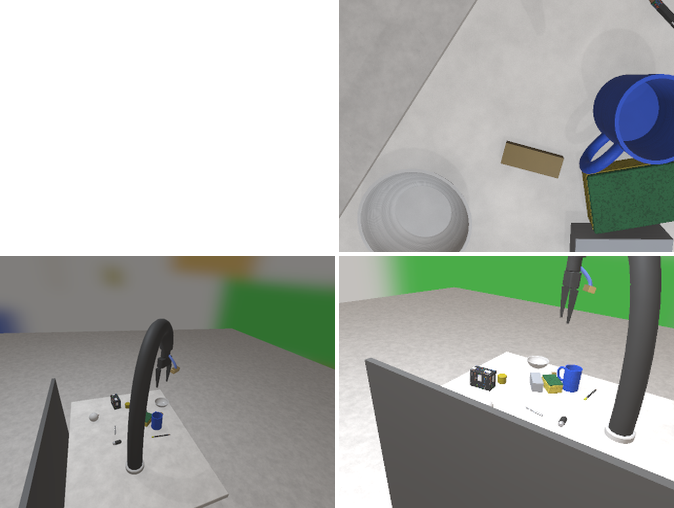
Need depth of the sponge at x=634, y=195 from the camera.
322 mm
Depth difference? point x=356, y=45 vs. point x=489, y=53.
641 mm
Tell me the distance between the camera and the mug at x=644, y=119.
349 mm
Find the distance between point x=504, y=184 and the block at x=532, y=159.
42 mm
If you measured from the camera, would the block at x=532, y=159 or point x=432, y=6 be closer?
the block at x=532, y=159
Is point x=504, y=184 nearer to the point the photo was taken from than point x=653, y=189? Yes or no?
no
